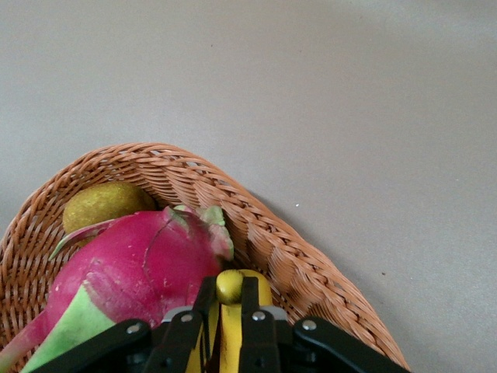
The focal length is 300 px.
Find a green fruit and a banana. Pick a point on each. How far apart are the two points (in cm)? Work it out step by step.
Green fruit: pixel (111, 200), depth ≈ 22.5 cm
Banana: pixel (228, 281), depth ≈ 14.9 cm
Offset across the image ≈ 10.1 cm
Depth offset = 22.5 − 14.9 = 7.6 cm
Total distance = √(offset across the image² + depth offset²) = √(10.1² + 7.6²) = 12.6 cm
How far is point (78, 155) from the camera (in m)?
0.34
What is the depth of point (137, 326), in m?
0.11
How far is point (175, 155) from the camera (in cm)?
22.2
